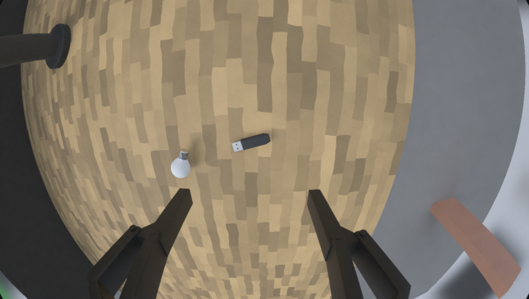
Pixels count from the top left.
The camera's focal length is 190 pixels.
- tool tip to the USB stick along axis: 10.5 centimetres.
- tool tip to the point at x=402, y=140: 25.4 centimetres.
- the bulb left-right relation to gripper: Left.
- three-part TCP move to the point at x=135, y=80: Left 16.5 centimetres / up 9.9 centimetres / forward 11.4 centimetres.
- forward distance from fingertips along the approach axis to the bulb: 9.2 centimetres.
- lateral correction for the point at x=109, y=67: Left 21.8 centimetres.
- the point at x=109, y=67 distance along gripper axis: 11.4 centimetres.
